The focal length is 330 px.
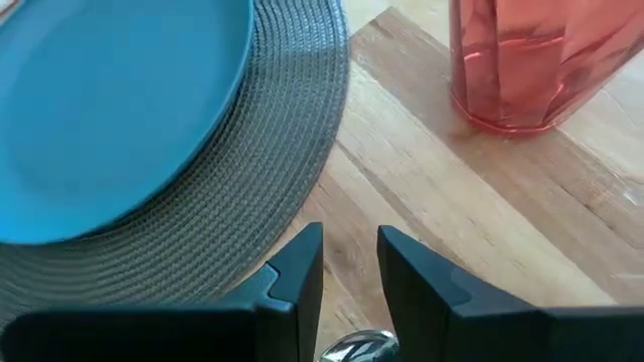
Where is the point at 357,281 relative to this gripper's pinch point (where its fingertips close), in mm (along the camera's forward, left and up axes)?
(53, -7, -31)

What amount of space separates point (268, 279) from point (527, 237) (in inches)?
5.30

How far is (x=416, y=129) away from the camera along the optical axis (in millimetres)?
180

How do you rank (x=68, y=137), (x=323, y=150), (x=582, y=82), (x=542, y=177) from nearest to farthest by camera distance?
(x=582, y=82) < (x=542, y=177) < (x=323, y=150) < (x=68, y=137)

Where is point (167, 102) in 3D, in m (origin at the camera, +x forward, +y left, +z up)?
(0.231, 0.110, 0.057)

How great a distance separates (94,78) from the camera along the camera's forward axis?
26.2cm

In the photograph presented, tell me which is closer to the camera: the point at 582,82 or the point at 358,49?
the point at 582,82

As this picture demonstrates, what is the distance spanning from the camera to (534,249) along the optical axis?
0.147 meters

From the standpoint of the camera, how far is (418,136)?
17.8cm

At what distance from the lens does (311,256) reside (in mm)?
77

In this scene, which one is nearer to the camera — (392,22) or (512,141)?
(512,141)

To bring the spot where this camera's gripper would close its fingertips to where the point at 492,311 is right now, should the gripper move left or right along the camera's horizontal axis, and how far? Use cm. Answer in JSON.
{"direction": "right", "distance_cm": 1.9}

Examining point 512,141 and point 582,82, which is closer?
point 582,82

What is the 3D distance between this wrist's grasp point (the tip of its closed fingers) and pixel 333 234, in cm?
6.4

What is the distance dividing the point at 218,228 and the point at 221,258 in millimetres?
18

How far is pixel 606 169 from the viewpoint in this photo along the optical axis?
5.90 inches

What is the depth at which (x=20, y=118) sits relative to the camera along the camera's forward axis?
0.269m

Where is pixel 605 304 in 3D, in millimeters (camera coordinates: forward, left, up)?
(134, -118, -51)

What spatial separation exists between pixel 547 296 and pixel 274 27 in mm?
225

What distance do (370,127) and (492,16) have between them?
84mm

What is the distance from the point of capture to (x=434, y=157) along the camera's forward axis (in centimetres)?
17.2

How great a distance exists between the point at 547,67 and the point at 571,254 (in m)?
0.082

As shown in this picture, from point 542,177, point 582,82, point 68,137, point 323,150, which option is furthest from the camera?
point 68,137

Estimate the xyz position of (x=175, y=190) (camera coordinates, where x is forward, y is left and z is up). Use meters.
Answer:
(0.207, 0.093, -0.005)

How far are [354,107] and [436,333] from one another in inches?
5.89

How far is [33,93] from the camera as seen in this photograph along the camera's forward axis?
276 millimetres

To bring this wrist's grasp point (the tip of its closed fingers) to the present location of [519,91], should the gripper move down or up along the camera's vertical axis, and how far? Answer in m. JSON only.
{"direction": "up", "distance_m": 0.057}
